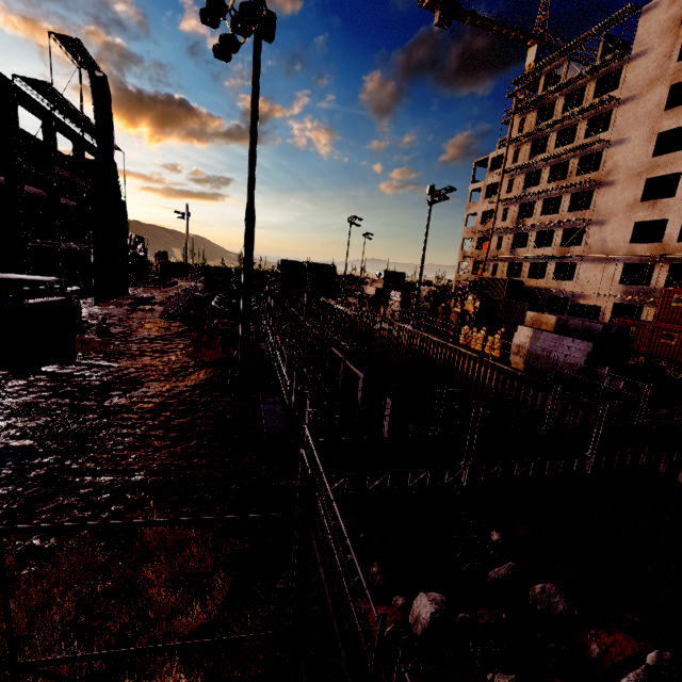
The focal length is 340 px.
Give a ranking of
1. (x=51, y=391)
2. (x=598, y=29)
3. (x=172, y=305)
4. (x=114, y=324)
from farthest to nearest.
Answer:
1. (x=598, y=29)
2. (x=172, y=305)
3. (x=114, y=324)
4. (x=51, y=391)

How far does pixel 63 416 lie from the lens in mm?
8383

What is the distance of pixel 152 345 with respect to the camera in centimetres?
1544

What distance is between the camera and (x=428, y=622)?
8.85 meters

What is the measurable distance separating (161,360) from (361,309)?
27.3 m

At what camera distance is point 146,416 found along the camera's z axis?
8.84m

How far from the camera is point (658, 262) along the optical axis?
31828 millimetres

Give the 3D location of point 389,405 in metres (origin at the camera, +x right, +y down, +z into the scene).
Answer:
(2.94, 3.91, 20.69)

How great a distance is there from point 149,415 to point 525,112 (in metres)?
59.8

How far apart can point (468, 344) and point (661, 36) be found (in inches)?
1483

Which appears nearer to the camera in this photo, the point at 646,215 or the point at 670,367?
the point at 670,367

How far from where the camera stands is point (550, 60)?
4275cm

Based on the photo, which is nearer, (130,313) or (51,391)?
(51,391)

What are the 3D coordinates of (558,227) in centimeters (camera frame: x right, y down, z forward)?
(2678, -1395, 4191)

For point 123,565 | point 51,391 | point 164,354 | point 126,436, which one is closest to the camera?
point 123,565

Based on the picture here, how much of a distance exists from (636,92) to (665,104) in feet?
12.5

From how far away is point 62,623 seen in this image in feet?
11.8

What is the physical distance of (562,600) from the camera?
37.0 ft

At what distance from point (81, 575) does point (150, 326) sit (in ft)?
54.9

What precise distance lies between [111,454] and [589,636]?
47.7ft

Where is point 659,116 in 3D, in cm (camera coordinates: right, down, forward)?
(3002, -2117, 3219)

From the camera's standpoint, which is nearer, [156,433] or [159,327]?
[156,433]

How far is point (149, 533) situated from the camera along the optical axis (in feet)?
15.6
